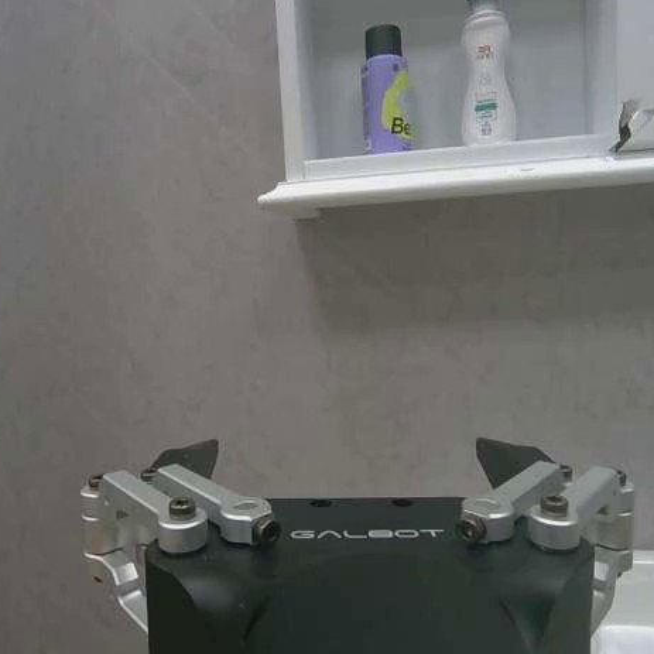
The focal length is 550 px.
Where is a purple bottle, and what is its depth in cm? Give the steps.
Pixel: (384, 71)
Opposite edges: (383, 26), (389, 151)
Size in pixels = √((389 - 383)² + (151 - 26)²) = 125 px
True size ≈ 11.1 cm
Depth = focal length × true size / size in pixels = 550 × 11.1 / 125 = 48.8 cm
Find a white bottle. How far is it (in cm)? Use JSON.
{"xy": [489, 113], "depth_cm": 47.9}
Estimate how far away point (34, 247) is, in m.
0.64
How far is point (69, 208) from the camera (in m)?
0.62
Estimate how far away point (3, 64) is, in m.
0.62
